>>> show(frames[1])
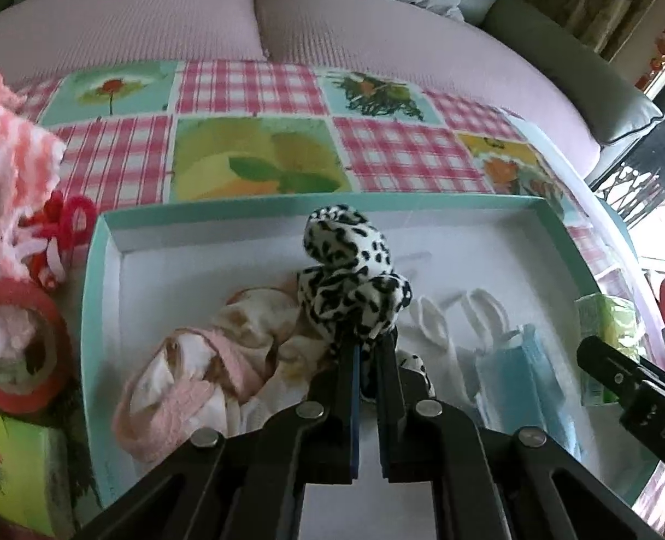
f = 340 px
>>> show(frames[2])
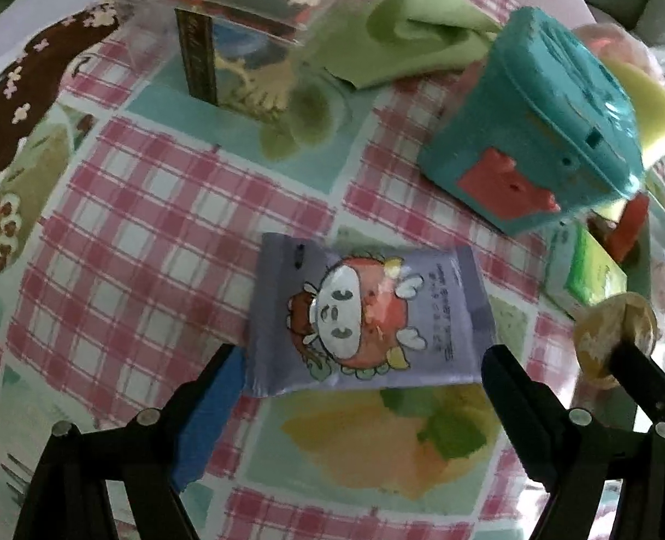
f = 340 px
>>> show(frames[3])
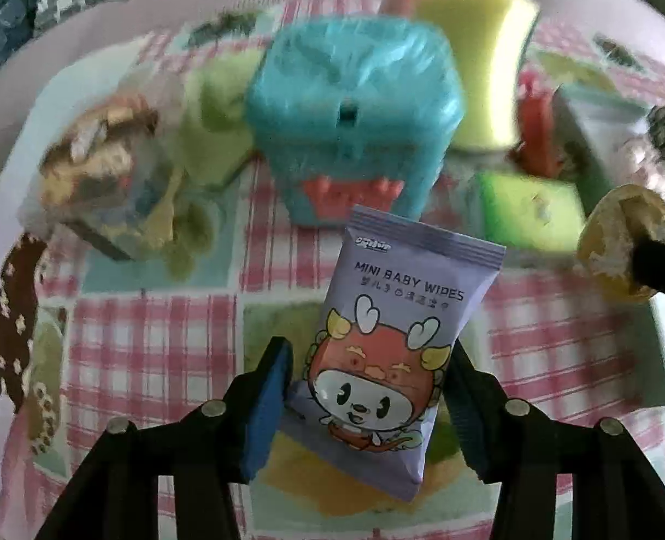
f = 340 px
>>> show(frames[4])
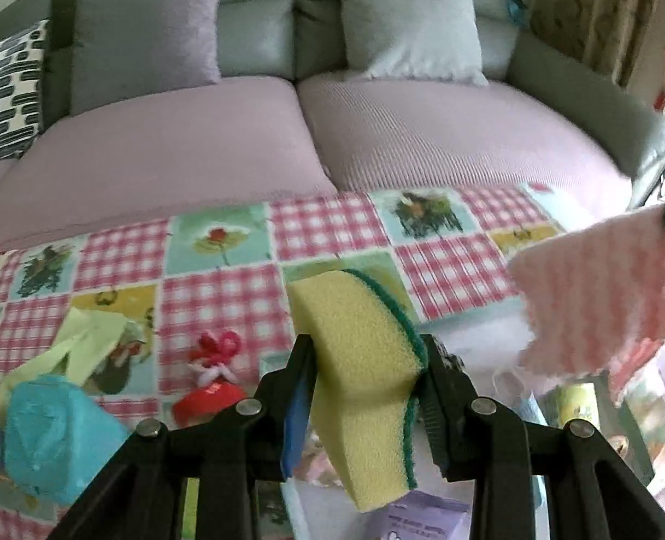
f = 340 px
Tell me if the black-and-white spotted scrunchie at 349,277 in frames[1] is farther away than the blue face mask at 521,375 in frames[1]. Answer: nope
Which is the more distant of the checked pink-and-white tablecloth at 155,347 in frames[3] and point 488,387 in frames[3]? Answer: the checked pink-and-white tablecloth at 155,347 in frames[3]
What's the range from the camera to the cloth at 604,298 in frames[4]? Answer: 118 millimetres
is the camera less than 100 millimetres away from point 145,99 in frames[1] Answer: nope
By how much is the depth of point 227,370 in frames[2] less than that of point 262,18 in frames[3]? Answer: 171 millimetres
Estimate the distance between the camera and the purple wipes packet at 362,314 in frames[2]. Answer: 120 millimetres
